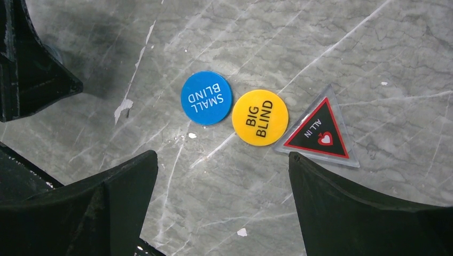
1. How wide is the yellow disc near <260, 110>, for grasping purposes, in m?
0.049 m
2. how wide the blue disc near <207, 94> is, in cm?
5.0 cm
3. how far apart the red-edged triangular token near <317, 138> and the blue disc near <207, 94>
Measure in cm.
10.4 cm
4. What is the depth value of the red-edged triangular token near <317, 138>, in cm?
19.1 cm
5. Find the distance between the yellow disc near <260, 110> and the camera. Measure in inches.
8.0 in
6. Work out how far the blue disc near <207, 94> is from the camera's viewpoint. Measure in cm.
21.4 cm
